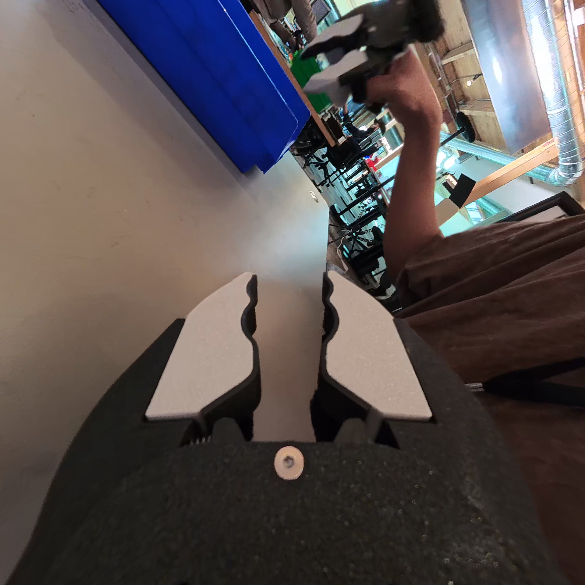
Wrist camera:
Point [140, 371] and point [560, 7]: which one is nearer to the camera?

Point [140, 371].

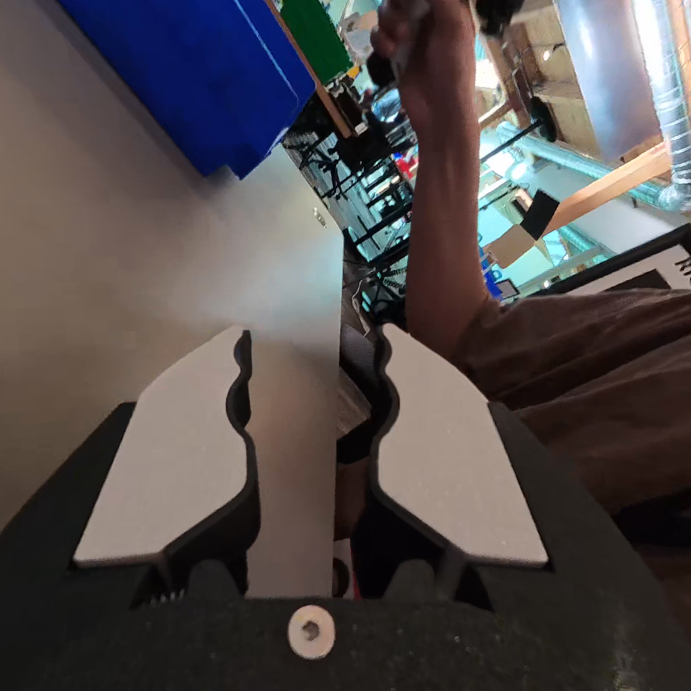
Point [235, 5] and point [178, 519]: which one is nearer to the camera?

Point [178, 519].

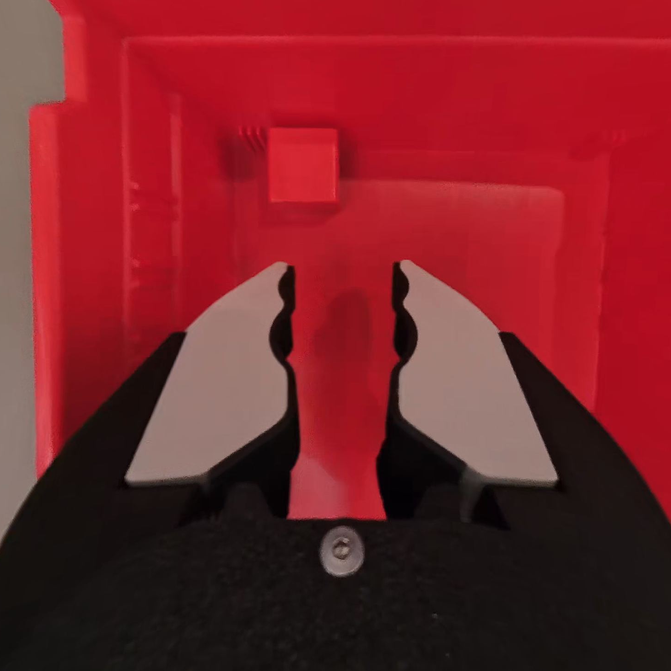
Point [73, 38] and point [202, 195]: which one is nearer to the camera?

Point [73, 38].

